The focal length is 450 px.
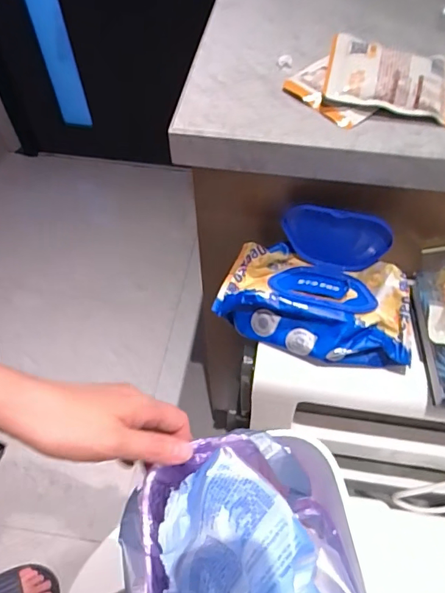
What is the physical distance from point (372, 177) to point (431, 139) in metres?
0.059

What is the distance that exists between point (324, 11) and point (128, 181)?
1.231 m

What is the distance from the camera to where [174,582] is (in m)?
0.282

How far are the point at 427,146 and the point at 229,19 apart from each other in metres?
0.300

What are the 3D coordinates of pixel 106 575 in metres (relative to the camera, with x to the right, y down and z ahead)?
(-0.139, 0.334, 0.545)

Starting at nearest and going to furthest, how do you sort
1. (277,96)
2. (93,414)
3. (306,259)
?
(93,414), (277,96), (306,259)

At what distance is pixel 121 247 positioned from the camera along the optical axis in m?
1.498

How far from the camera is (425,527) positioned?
0.619 m

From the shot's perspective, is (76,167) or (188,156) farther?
(76,167)

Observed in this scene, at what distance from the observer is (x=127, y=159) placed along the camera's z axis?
5.708 feet

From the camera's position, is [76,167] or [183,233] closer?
[183,233]

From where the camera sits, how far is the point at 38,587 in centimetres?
89.8

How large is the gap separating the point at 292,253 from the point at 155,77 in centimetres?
108.2

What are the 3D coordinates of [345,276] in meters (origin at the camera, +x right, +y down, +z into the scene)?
(0.131, -0.021, 0.476)

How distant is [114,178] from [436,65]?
1.419 m

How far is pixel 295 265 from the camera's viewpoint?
0.501 meters

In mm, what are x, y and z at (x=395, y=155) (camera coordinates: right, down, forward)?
(152, -124, 393)

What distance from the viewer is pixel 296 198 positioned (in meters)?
0.462

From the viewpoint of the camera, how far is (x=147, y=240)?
4.876ft

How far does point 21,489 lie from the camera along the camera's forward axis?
40.03 inches

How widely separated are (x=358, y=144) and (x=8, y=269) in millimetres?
1345

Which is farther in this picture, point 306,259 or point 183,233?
point 183,233

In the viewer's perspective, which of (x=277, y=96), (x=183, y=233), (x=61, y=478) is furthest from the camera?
(x=183, y=233)
